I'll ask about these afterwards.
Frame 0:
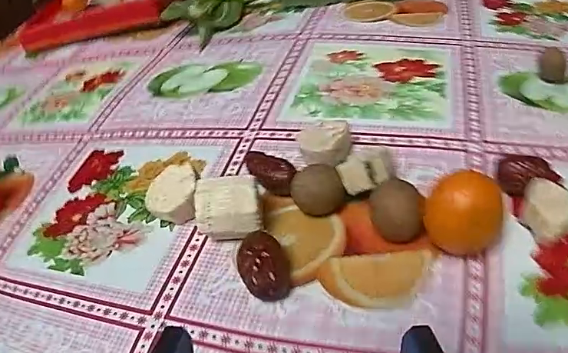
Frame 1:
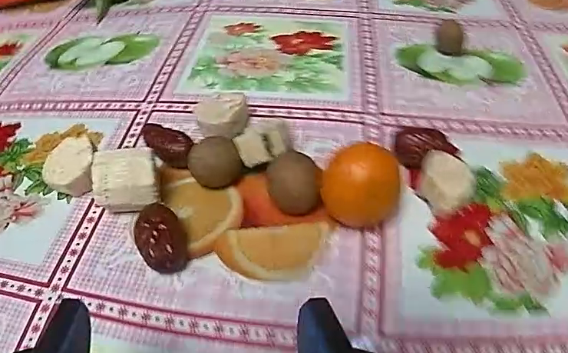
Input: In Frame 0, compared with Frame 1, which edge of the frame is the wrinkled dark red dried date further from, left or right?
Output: left
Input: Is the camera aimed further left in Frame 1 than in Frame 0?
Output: no
